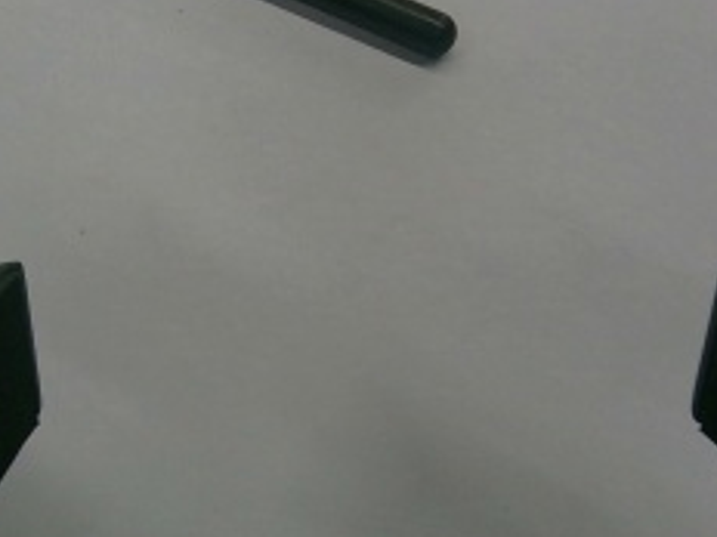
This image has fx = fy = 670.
The scene depth at the spot at pixel (x=122, y=408) is 0.151 m.
In the real scene, the spot at pixel (x=122, y=408) and the spot at pixel (x=496, y=455) are separated by 0.084 m, point to point.
From the lens, the spot at pixel (x=69, y=226) is about 0.167 m away.
The range from the camera to the spot at pixel (x=208, y=476) is 0.146 m.
Along the camera's viewing axis, the spot at pixel (x=29, y=177) is 0.172 m out.
